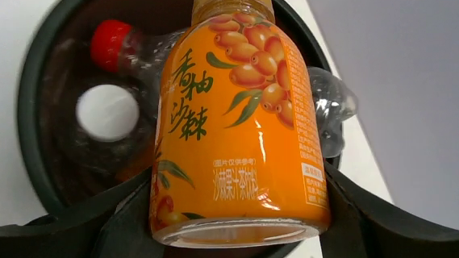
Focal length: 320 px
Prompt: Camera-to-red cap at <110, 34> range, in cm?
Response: Roughly 17.7 cm.

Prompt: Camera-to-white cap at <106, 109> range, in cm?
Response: Roughly 17.1 cm.

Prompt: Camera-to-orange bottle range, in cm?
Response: Roughly 9.0 cm.

